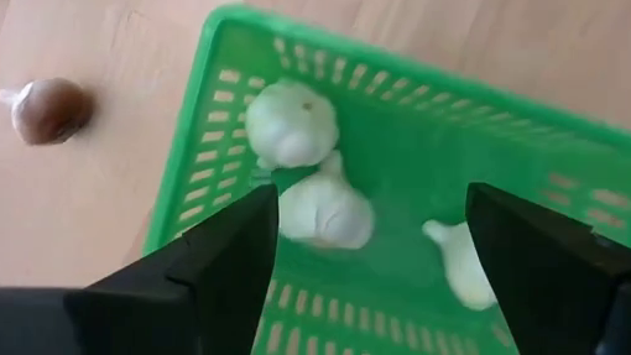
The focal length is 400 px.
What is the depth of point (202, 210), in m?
0.148
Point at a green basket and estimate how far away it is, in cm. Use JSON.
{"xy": [231, 47], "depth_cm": 12.4}
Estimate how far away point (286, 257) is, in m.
0.181
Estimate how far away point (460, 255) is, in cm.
15.3
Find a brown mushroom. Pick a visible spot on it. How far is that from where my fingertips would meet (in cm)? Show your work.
Where the fingertips would meet: pixel (370, 207), depth ≈ 11.0 cm
Brown mushroom: pixel (48, 110), depth ≈ 15.7 cm
Forward = object depth - fingertip depth = 15.7 - 11.0 = 4.7 cm
Right of the fingertips ≈ -12.3 cm
Down from the fingertips ≈ -3.0 cm
Total distance = sqrt(forward^2 + right^2 + down^2) = sqrt(4.7^2 + (-12.3)^2 + (-3.0)^2) = 13.5 cm
